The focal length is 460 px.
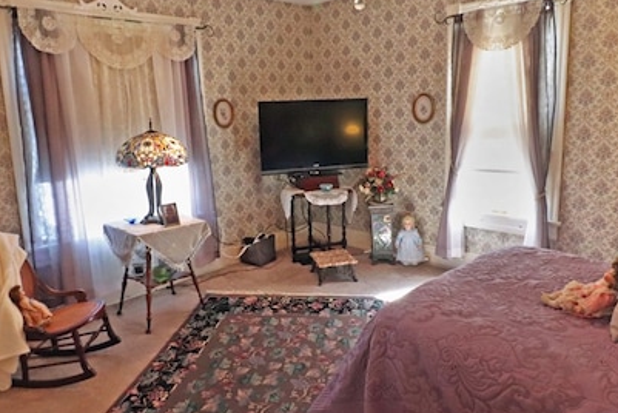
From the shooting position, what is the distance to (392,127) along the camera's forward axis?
459cm

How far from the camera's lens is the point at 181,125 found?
404cm

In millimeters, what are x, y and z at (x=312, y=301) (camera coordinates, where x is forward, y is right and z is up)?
(3721, 20, -755)

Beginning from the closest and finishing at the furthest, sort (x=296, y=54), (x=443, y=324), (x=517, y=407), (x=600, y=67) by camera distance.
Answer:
(x=517, y=407)
(x=443, y=324)
(x=600, y=67)
(x=296, y=54)

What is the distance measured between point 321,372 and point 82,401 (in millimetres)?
1331

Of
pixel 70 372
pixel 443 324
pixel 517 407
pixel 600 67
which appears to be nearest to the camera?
pixel 517 407

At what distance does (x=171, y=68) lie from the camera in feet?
13.0

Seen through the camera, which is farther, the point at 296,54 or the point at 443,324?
the point at 296,54

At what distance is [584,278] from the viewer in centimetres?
216

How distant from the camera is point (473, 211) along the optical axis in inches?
164

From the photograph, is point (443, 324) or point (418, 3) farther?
point (418, 3)

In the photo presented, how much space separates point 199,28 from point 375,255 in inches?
106

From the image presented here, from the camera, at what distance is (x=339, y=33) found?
480 cm

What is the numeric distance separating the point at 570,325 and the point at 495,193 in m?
2.44

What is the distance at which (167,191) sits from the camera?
161 inches

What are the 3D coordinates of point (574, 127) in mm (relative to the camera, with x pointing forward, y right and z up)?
(3535, 1998, 604)

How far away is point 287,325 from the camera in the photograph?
10.9 feet

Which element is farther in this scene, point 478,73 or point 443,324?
point 478,73

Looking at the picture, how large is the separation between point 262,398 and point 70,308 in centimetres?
139

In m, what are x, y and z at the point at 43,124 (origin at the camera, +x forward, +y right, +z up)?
(3.26, -1.92, 0.60)

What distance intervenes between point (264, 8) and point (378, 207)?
2314 mm

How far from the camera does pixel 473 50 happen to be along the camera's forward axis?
12.7 ft

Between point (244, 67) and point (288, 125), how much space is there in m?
0.76
